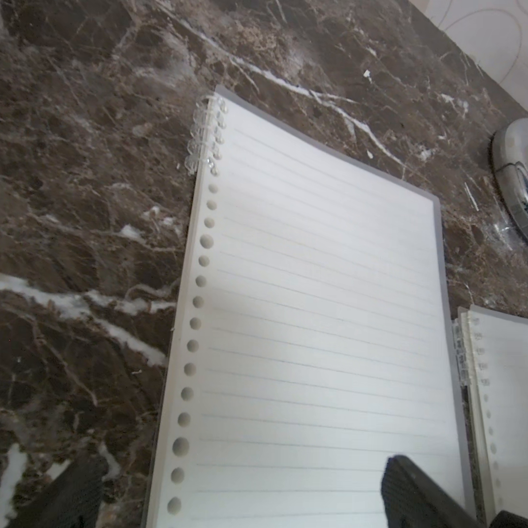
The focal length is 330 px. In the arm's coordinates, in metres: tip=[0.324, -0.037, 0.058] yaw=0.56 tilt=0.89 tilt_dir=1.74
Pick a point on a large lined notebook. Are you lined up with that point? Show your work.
Large lined notebook: pixel (312, 312)
Where the gripper would land, going straight down: (192, 455)
Offset right in the picture ≈ 0.066 m
Offset up in the picture ≈ 0.065 m
Picture right, in the arm's axes = (cos(yaw), sin(yaw)) = (cos(0.56), sin(0.56)) = (0.847, 0.531)
Picture up, in the arm's axes = (-sin(yaw), cos(yaw)) = (-0.531, 0.847)
Move = offset right · picture right + offset up · picture up = 0.066 · (0.847, 0.531) + 0.065 · (-0.531, 0.847) = (0.021, 0.090) m
Target = tip + move = (0.324, -0.037) + (0.021, 0.090) = (0.345, 0.053) m
Distance to move = √(0.021² + 0.090²) = 0.092 m
Lined up (within 0.02 m)? 0.092 ≥ 0.02, so no
